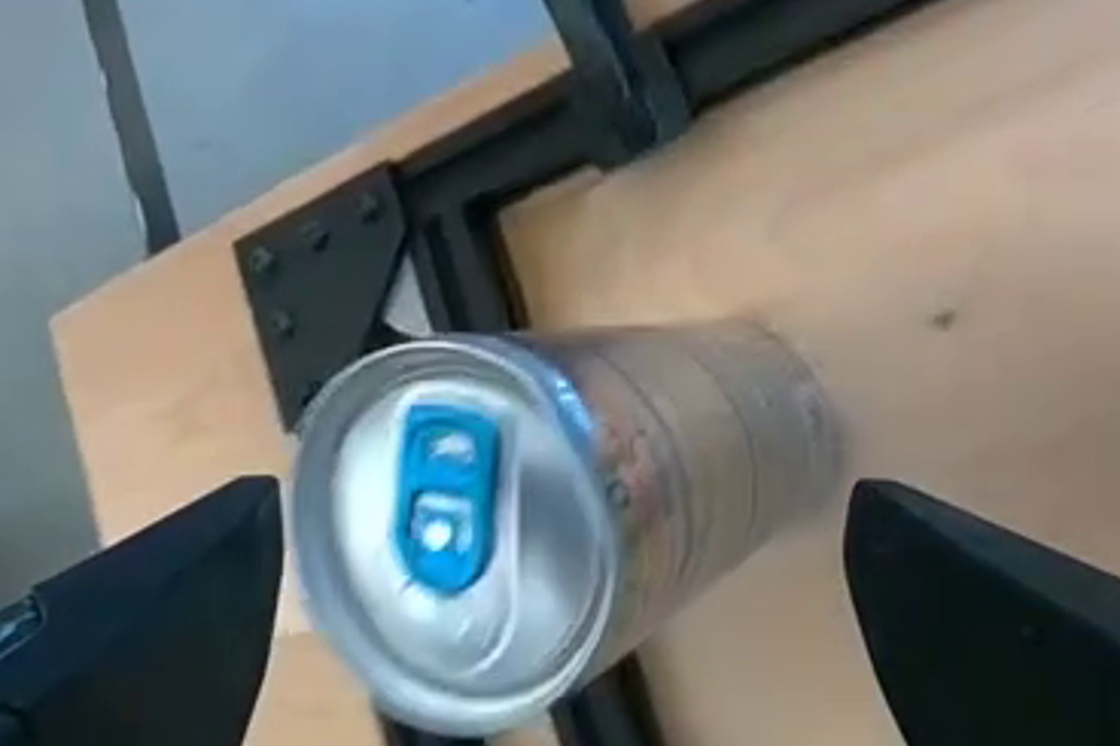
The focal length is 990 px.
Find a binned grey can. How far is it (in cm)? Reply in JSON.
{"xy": [546, 476], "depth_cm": 12.6}
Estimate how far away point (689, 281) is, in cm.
25.0
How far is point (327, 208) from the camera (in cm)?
27.8
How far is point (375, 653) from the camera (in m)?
0.139
